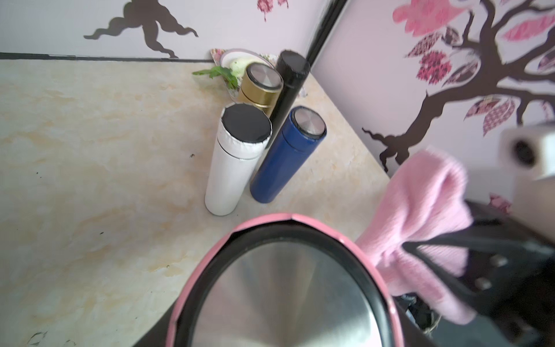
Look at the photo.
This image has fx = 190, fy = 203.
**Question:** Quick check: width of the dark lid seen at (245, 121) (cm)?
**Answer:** roughly 5.9 centimetres

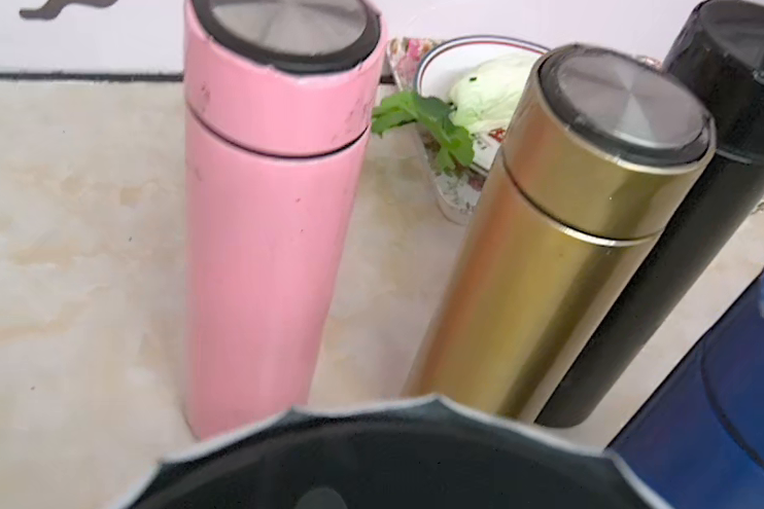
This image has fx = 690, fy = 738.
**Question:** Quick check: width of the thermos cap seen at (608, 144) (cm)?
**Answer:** roughly 5.8 centimetres

